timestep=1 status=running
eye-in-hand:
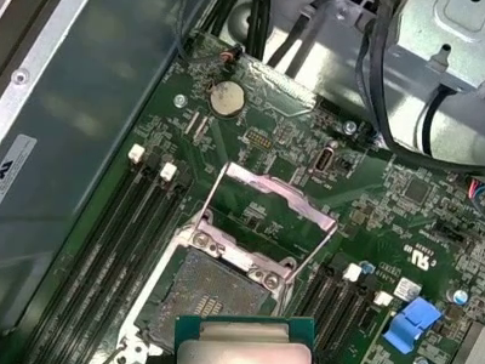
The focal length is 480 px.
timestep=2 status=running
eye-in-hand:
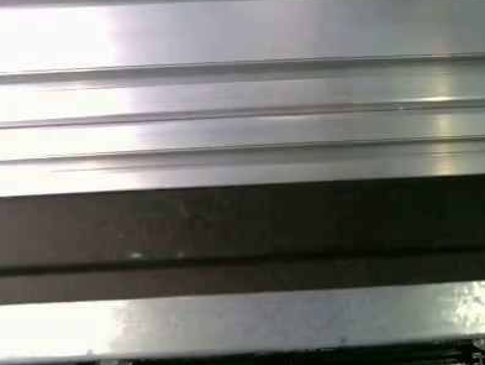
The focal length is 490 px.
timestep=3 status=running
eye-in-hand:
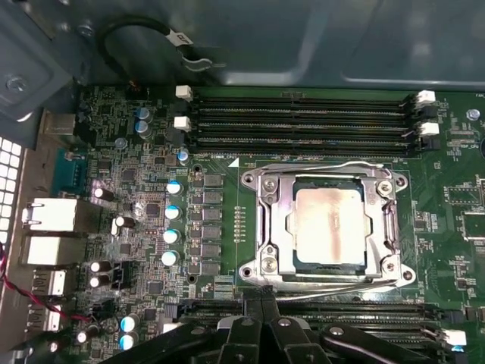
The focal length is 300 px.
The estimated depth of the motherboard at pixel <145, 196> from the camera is 18.4 centimeters.
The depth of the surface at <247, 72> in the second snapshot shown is 24.1 centimeters.
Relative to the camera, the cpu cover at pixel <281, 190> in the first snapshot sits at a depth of 27.6 centimeters.
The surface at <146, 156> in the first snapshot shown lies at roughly 26.7 centimeters from the camera.
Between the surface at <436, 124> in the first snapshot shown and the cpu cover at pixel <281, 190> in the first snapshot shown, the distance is 10.8 centimeters.
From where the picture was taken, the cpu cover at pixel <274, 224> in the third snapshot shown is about 17.6 centimeters away.
